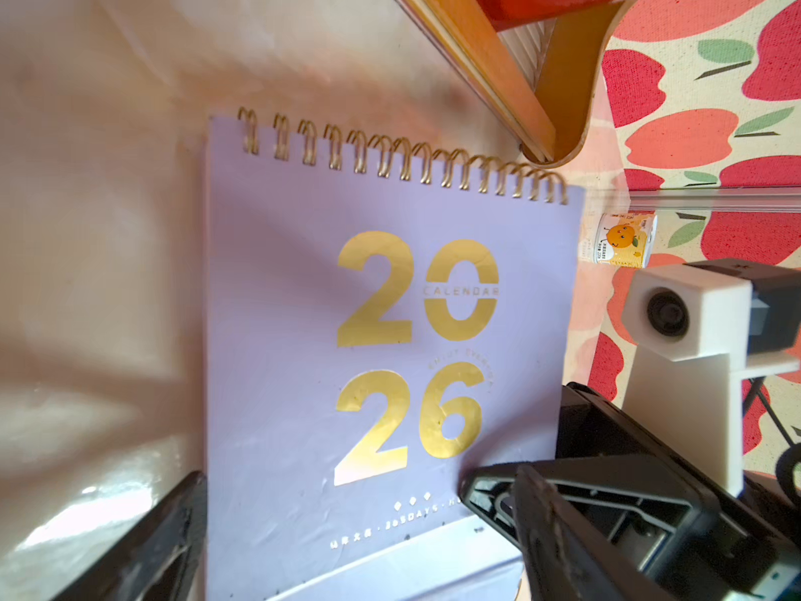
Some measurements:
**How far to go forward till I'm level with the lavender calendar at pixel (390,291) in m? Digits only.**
0.039

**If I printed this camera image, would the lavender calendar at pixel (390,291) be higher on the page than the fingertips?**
yes

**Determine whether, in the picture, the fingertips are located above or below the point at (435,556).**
above

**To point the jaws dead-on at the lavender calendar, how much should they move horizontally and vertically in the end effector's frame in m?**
0.011 to the right, 0.038 up

